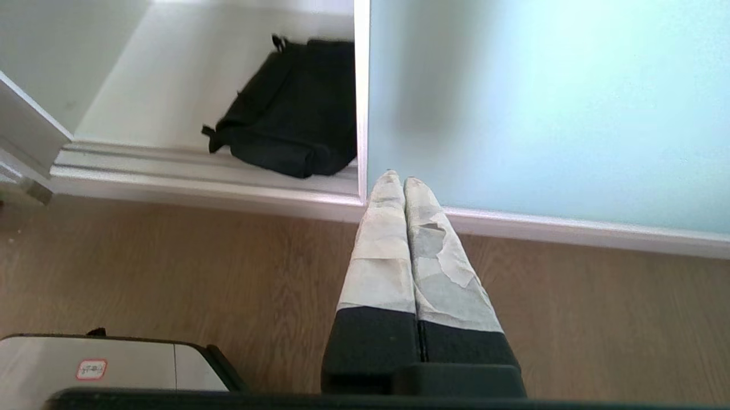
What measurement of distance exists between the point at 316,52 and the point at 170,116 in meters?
0.35

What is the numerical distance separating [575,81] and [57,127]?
37.12 inches

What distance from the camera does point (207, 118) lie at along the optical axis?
0.80 m

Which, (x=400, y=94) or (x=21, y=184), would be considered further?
(x=21, y=184)

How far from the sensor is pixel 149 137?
0.78 meters

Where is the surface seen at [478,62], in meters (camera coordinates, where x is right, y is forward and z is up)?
(0.121, 0.392, 0.154)

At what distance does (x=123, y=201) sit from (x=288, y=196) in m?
0.38

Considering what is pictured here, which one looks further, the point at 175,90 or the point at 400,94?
the point at 175,90

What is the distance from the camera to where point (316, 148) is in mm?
645

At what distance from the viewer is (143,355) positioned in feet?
1.43

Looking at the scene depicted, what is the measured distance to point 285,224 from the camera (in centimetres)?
78.0

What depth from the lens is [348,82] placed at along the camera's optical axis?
0.72m

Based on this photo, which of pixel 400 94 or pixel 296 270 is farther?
pixel 296 270

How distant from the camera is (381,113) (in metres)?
0.48

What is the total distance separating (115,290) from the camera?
28.21 inches

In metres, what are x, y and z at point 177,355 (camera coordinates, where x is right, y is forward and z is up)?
(-0.229, 0.440, -0.182)

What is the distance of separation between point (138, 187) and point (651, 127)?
2.909 feet

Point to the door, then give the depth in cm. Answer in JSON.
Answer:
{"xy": [541, 108], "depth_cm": 44.4}

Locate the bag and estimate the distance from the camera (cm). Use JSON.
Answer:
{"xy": [296, 108], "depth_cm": 69.4}
